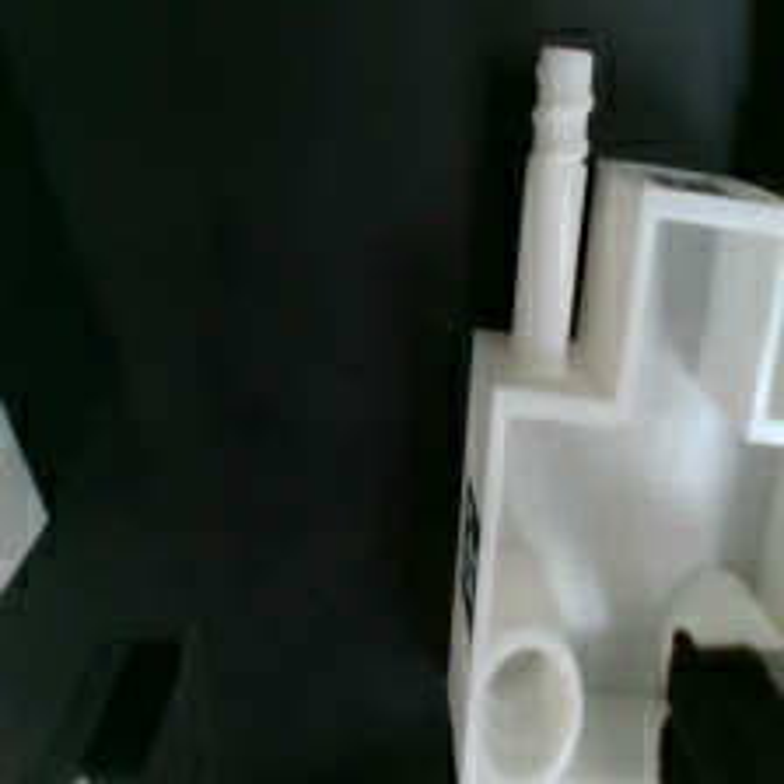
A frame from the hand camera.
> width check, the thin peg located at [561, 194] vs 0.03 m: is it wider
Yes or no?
No.
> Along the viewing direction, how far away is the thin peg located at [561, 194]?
Roughly 138 mm.
